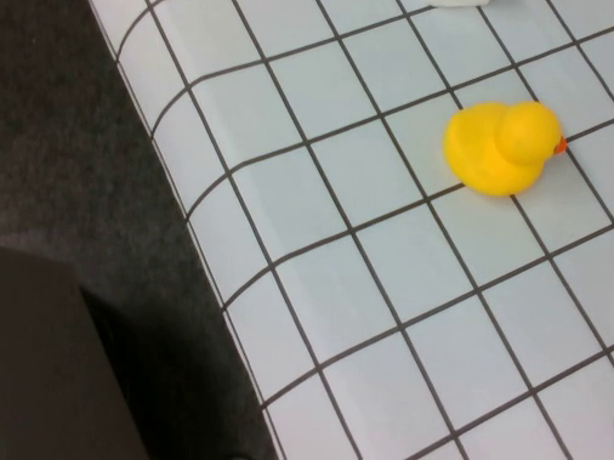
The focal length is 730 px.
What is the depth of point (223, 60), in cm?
37.2
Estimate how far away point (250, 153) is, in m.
0.36
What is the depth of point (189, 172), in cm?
36.6
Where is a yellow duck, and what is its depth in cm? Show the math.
Pixel: (500, 145)
Endpoints: (444, 150), (565, 147)
Span in pixels = √((565 − 444)² + (150 − 147)²) = 121 px
True span ≈ 6.1 cm
Distance from the camera = focal length × true span / span in pixels = 730 × 6.1 / 121 = 36.8 cm
